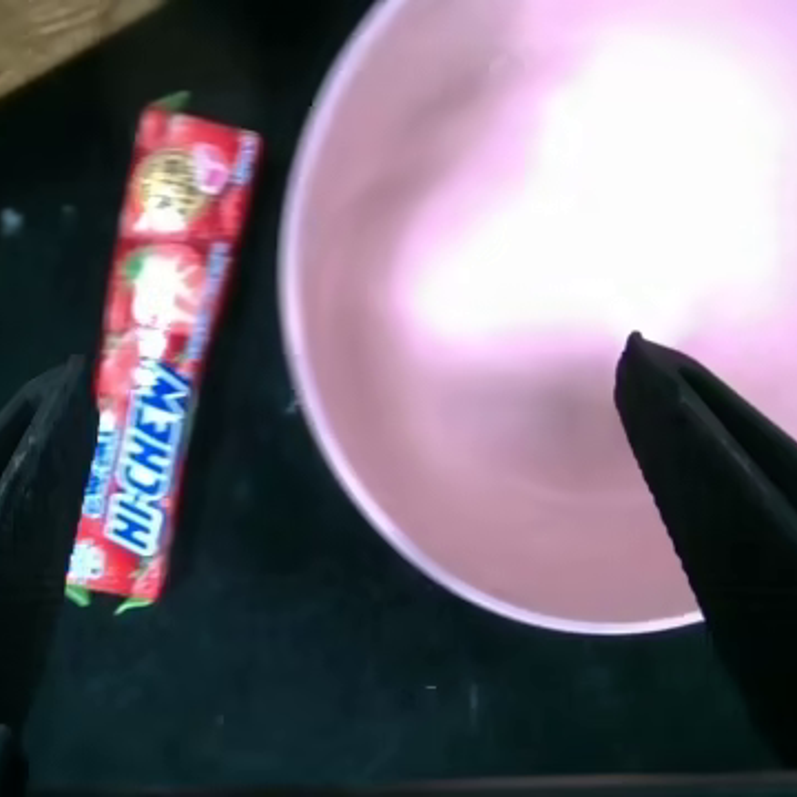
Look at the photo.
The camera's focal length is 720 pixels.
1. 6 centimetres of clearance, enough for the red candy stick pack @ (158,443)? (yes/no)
Yes
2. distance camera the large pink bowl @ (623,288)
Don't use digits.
Twenty centimetres
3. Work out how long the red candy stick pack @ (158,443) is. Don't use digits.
Twelve centimetres
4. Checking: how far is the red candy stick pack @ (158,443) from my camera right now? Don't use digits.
Eighteen centimetres
